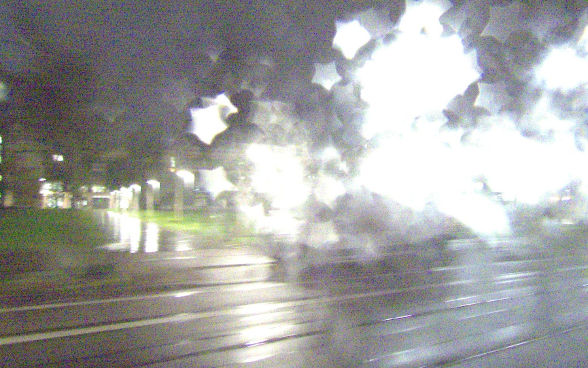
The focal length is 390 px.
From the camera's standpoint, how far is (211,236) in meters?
17.6

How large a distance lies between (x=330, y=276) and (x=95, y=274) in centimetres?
510

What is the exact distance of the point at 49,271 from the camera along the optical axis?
7971 millimetres

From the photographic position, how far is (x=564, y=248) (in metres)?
15.8

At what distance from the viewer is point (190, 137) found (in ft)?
71.6

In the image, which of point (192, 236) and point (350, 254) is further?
point (192, 236)

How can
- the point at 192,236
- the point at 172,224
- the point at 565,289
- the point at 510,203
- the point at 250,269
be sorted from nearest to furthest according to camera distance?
1. the point at 565,289
2. the point at 250,269
3. the point at 192,236
4. the point at 172,224
5. the point at 510,203

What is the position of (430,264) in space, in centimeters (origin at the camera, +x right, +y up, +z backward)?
(375, -214, -1066)

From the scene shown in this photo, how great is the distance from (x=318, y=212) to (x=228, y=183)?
59851 mm

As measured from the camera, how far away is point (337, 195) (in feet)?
33.5

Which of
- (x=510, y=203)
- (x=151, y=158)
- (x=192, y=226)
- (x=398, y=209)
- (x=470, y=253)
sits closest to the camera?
(x=398, y=209)

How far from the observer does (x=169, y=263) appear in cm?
961

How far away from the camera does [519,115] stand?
638 inches

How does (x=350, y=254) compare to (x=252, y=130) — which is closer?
(x=350, y=254)

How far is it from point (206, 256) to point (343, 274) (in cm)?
399

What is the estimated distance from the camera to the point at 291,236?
9.49 m

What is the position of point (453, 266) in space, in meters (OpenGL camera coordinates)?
(4.11, -2.05, -10.02)

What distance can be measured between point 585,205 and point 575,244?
107ft

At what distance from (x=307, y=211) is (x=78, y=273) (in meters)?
5.18

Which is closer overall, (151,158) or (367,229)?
(367,229)

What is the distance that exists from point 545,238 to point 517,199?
453 inches

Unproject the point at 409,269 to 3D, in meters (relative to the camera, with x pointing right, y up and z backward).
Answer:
(2.89, -2.06, -9.72)

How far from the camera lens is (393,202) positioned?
36.1 feet
